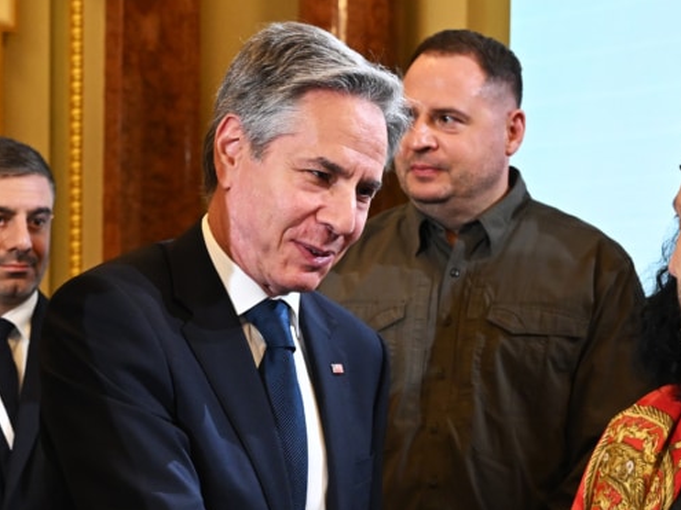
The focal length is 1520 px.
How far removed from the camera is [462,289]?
3.20m

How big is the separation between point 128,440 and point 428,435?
134cm

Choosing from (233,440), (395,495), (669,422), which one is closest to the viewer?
(233,440)

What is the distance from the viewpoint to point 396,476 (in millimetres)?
3153

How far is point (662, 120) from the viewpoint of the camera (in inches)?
160

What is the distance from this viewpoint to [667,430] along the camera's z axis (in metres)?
2.31

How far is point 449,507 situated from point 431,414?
211 mm

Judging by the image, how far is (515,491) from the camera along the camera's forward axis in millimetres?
3050

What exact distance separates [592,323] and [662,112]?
1.13 metres

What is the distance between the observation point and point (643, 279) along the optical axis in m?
4.08

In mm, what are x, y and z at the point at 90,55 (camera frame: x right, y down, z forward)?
(-833, -661, 5047)

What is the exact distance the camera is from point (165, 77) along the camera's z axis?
16.6 feet

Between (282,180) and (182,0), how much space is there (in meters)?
3.18

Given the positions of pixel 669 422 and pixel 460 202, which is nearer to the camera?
pixel 669 422

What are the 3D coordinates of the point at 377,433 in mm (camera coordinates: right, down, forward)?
(56, 273, 2304)

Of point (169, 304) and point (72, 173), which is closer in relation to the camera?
point (169, 304)

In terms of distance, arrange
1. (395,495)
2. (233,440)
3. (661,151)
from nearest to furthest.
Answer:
(233,440) < (395,495) < (661,151)

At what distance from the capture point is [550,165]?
4309 mm

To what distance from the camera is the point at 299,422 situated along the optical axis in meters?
2.06

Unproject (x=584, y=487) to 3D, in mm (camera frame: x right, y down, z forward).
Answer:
(387, 370, 2416)

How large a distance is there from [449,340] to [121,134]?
2.12 meters

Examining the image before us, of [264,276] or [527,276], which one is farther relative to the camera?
[527,276]

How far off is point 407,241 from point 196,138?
6.34 ft
